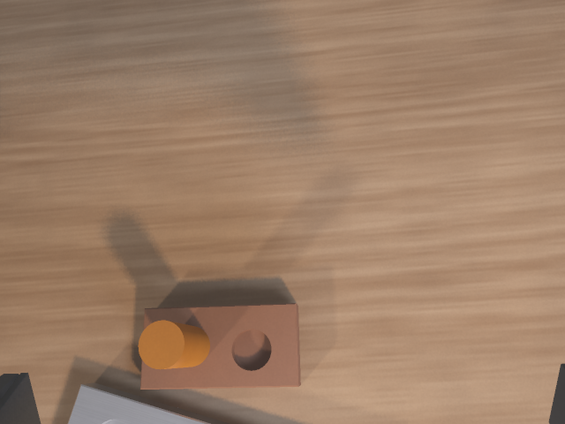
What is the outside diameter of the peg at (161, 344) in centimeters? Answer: 1.6 centimetres
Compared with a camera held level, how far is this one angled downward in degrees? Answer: 73 degrees
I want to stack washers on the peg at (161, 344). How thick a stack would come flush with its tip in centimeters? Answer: 3.4 centimetres
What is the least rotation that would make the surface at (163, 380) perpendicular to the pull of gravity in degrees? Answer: 0 degrees
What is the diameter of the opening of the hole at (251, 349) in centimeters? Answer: 1.6 centimetres
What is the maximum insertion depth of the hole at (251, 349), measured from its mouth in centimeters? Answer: 0.5 centimetres
